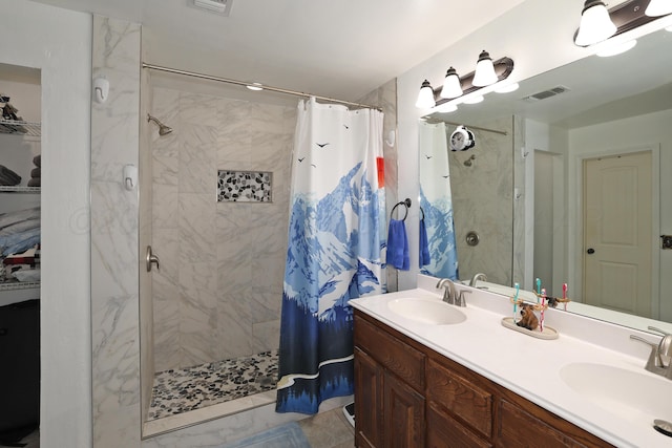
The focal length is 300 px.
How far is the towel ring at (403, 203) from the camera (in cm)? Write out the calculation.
Endpoints: (409, 198), (401, 219)
Physical size ≈ 16.9 cm
Size in the image = √((409 - 401)² + (219 - 198)²) = 22 px
Distance from the camera = focal length · physical size / size in the image = 300 · 16.9 / 22 = 230.5 cm
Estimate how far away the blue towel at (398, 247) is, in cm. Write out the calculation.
Endpoints: (398, 219), (398, 269)
Physical size ≈ 35.7 cm
Size in the image = 269 - 219 = 50 px
Distance from the camera = focal length · physical size / size in the image = 300 · 35.7 / 50 = 214.2 cm
